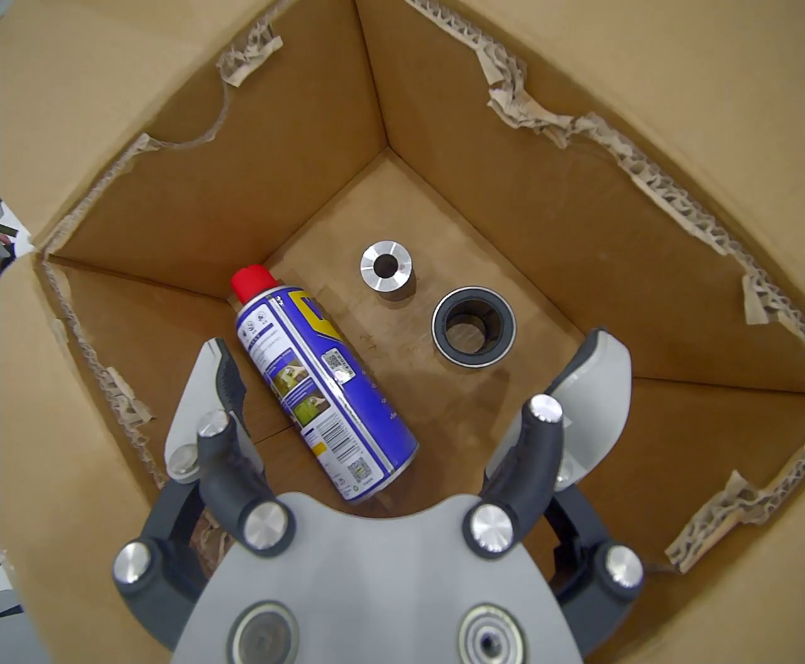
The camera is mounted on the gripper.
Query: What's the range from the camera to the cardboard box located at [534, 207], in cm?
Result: Around 17.1 cm
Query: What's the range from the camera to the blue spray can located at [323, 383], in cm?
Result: Around 20.2 cm
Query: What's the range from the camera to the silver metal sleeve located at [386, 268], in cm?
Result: Around 23.0 cm
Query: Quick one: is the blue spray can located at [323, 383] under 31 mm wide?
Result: No
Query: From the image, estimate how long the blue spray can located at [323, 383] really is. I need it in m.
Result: Around 0.195 m
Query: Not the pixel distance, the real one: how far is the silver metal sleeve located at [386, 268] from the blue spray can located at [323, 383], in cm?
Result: Around 9.6 cm
